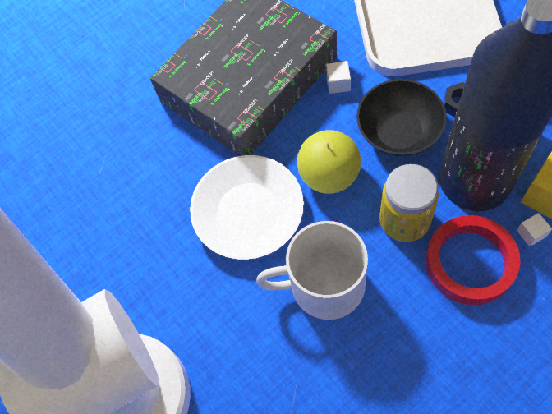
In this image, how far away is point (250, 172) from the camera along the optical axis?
0.846m

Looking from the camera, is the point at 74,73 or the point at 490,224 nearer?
the point at 490,224

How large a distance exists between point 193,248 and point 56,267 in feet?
0.575

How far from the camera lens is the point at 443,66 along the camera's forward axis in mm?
891

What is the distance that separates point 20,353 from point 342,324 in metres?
0.380

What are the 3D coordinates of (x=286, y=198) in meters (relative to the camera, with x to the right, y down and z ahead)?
(0.013, -0.011, 0.828)

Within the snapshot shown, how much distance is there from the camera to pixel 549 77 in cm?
58.3

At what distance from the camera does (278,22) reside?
0.881 metres

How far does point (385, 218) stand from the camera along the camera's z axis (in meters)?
0.770

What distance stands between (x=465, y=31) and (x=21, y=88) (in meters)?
0.629

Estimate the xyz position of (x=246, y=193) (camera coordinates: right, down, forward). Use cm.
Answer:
(-3.8, -1.7, 84.3)

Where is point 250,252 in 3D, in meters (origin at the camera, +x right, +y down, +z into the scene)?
(-0.030, 0.055, 0.795)

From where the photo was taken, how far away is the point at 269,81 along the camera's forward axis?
84.4 cm

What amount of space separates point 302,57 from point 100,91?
294mm

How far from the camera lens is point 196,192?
2.724 feet

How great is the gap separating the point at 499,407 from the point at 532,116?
0.314 meters

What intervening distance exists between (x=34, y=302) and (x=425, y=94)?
560 mm

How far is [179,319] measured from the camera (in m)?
0.787

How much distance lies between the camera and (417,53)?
2.974ft
